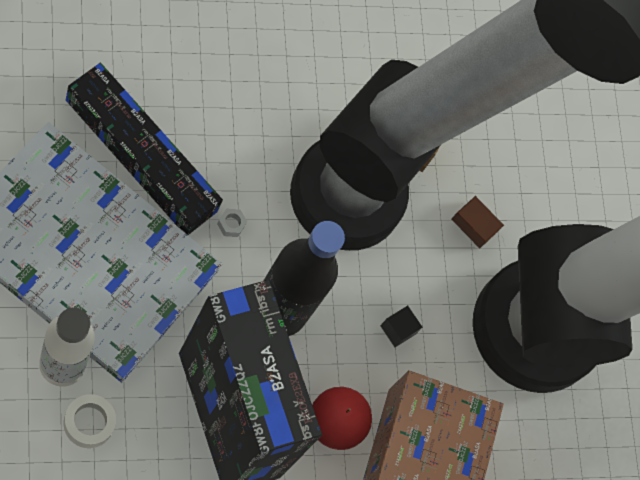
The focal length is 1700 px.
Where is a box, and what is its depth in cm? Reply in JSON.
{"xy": [143, 149], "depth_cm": 172.5}
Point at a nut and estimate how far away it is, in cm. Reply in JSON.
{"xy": [235, 215], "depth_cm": 175.7}
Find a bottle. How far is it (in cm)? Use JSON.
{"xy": [306, 274], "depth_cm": 158.0}
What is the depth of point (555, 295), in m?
1.639
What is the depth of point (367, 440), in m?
1.718
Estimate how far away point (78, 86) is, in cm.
173.3
